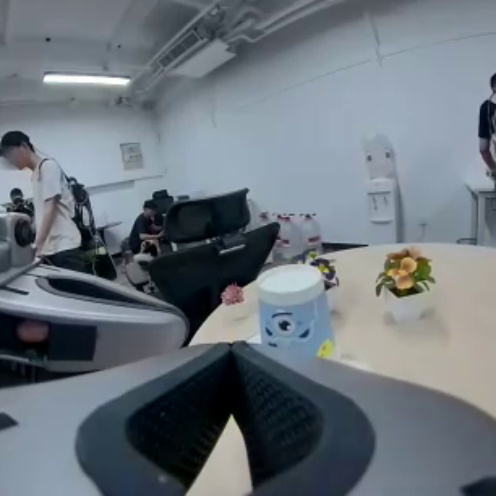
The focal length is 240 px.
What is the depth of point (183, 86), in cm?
416.9
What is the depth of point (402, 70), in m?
1.944
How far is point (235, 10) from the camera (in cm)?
238.1
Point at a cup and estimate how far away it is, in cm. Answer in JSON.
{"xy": [294, 308], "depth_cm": 16.8}
